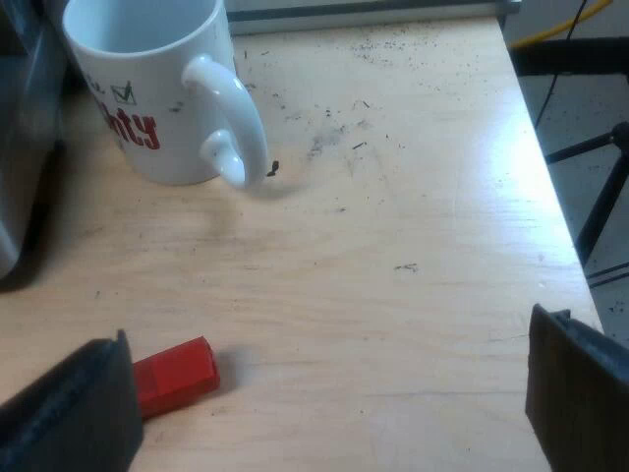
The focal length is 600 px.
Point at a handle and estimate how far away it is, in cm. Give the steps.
Pixel: (243, 169)
Edges: (212, 60), (243, 188)
Apparent size = √((243 − 212)² + (188 − 60)²) = 132 px
Actual size ≈ 7.1 cm
Distance = focal length × actual size / apparent size = 600 × 7.1 / 132 = 32.3 cm
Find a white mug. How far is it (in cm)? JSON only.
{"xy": [155, 59], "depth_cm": 28.5}
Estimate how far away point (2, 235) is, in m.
0.303
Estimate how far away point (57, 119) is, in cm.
38.2
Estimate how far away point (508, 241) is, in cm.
32.8
